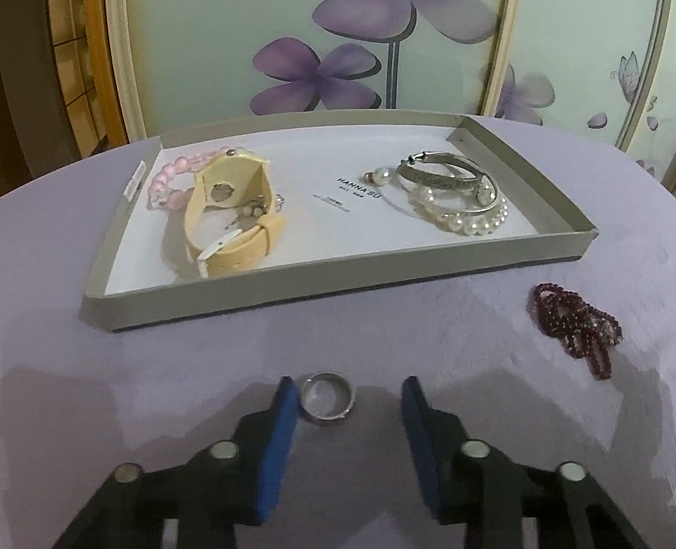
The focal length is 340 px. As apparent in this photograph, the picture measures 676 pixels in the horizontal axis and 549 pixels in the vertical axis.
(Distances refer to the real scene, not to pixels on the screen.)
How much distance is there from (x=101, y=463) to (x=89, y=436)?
0.01 metres

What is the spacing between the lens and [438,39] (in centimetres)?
58.7

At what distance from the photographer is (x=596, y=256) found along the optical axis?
0.20 meters

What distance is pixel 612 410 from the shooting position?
0.12 m

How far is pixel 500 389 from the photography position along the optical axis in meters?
0.13

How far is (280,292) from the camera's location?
14.9 centimetres

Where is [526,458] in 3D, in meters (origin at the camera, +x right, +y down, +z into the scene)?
(0.076, 0.073, 0.105)

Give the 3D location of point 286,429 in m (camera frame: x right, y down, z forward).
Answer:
(-0.016, 0.047, 0.094)

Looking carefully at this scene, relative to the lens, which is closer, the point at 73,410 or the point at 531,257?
the point at 73,410

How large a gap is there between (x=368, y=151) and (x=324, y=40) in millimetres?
468

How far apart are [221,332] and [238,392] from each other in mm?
31

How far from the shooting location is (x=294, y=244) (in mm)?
185

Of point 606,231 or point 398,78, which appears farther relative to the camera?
point 398,78

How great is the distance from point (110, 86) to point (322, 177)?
56.9cm

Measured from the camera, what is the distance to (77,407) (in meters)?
0.11

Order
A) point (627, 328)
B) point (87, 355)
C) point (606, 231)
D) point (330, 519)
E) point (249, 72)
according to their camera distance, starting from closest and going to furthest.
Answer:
1. point (330, 519)
2. point (87, 355)
3. point (627, 328)
4. point (606, 231)
5. point (249, 72)

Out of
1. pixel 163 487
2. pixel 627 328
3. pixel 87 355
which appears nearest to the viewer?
pixel 163 487

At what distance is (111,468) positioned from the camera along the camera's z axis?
0.10 metres

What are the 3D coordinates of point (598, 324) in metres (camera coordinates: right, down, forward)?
(0.152, 0.025, 0.151)

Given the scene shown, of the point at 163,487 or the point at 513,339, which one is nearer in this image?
the point at 163,487

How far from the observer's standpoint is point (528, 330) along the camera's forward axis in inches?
5.92

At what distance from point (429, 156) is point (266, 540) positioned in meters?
0.28

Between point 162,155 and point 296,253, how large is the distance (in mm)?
173
